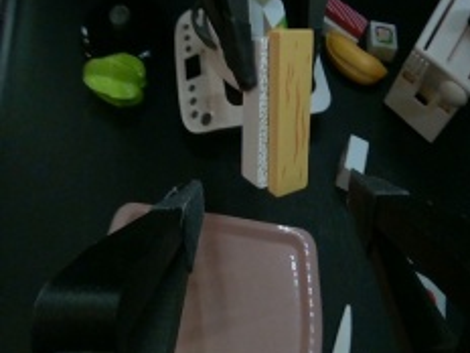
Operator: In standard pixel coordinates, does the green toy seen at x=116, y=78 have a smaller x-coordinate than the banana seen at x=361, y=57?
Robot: yes
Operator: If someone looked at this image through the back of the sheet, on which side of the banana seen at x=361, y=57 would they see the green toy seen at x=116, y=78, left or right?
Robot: right
